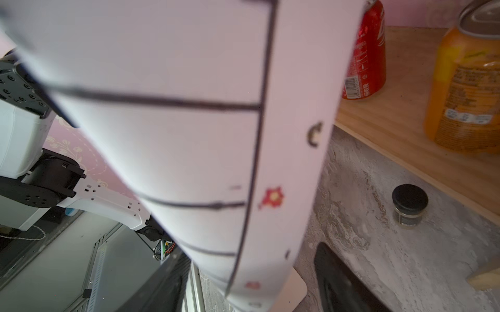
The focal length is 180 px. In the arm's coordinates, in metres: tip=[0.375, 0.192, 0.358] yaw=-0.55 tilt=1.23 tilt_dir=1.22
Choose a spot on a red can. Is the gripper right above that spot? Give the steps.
Red can: pixel (365, 77)
Where the gripper would land: (340, 298)
Error right in the image ≈ 0.128 m
Error up in the image ≈ 0.204 m
Image right, in the arm's axes = (cos(yaw), sin(yaw)) = (cos(-0.55), sin(-0.55)) = (0.853, -0.523)
Image up, in the arm's axes = (-sin(yaw), cos(yaw)) = (0.523, 0.853)
Move = error right · image right + error up · image up = 0.128 · (0.853, -0.523) + 0.204 · (0.523, 0.853) = (0.216, 0.107) m
Goal = tip + move = (0.375, 0.192) + (0.216, 0.107) = (0.591, 0.299) m
Length of the move = √(0.216² + 0.107²) = 0.241 m
Lined up (within 0.02 m)? 0.241 ≥ 0.02, so no
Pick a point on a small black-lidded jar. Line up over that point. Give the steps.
Small black-lidded jar: pixel (410, 198)
Where the gripper would land: (340, 298)
Error right in the image ≈ 0.145 m
Error up in the image ≈ 0.104 m
Image right, in the arm's axes = (cos(yaw), sin(yaw)) = (cos(-0.55), sin(-0.55)) = (0.853, -0.523)
Image up, in the arm's axes = (-sin(yaw), cos(yaw)) = (0.523, 0.853)
Move = error right · image right + error up · image up = 0.145 · (0.853, -0.523) + 0.104 · (0.523, 0.853) = (0.178, 0.013) m
Goal = tip + move = (0.375, 0.192) + (0.178, 0.013) = (0.553, 0.205) m
Length of the move = √(0.178² + 0.013²) = 0.178 m
Lined up to begin with (within 0.02 m)? 0.178 ≥ 0.02, so no
